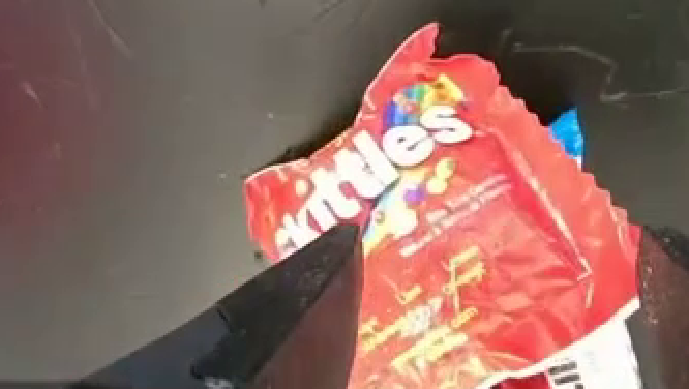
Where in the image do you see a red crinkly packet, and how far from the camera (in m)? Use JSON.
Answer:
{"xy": [443, 259], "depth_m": 0.129}

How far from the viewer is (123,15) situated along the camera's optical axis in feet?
0.514

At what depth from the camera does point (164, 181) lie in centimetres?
17.2

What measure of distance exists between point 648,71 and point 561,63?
20 mm

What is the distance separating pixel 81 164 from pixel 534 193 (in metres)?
0.113

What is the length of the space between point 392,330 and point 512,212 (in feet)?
0.111

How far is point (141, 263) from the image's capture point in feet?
0.600

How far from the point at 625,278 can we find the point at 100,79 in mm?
125

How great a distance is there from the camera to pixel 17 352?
201 mm

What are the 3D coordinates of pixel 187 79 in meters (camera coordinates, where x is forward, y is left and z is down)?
(0.161, 0.036, -0.027)

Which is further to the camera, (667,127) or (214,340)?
(667,127)

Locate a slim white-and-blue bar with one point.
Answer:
[590, 387]

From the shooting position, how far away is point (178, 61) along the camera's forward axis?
0.522 ft

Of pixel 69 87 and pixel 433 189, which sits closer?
pixel 433 189

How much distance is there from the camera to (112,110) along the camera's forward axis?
0.547 feet

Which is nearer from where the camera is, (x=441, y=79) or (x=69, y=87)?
(x=441, y=79)

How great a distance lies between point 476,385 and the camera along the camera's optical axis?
0.128 m

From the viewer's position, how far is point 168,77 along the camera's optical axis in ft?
0.529

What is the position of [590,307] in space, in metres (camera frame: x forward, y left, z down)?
(0.117, -0.044, 0.020)
